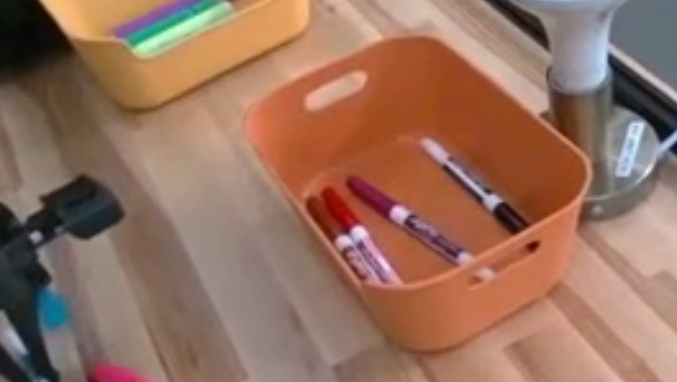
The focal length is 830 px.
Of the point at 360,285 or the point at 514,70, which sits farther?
the point at 514,70

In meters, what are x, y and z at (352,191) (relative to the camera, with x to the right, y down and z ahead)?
(0.011, 0.001, 0.577)

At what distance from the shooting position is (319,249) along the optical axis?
55.5 centimetres

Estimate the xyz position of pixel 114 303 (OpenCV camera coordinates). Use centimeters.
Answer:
(-14.6, 7.5, 55.7)

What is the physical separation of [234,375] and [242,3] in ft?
1.349

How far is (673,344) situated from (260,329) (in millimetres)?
245

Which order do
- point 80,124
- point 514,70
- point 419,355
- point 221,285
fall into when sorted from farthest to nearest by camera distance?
point 80,124 > point 514,70 > point 221,285 > point 419,355

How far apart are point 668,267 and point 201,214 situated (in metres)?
0.319

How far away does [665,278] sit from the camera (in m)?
0.479

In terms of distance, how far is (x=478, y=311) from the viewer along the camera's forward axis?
0.454 meters

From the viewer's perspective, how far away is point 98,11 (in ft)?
2.537

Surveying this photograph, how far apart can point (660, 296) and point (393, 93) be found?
22.9 centimetres

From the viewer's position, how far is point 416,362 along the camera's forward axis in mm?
473

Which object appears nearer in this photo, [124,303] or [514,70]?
[124,303]

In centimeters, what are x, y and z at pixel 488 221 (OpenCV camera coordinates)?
(9.8, 2.0, 53.4)

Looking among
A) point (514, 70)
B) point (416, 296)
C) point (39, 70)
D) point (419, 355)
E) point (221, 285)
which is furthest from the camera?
point (39, 70)

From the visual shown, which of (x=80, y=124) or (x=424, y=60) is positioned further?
(x=80, y=124)

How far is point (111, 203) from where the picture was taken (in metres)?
0.527

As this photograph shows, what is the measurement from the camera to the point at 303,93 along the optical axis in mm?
564

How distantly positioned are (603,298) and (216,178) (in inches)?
11.68

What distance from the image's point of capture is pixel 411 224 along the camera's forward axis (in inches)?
21.26

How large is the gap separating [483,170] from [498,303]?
128mm

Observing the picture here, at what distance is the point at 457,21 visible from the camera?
71.9cm
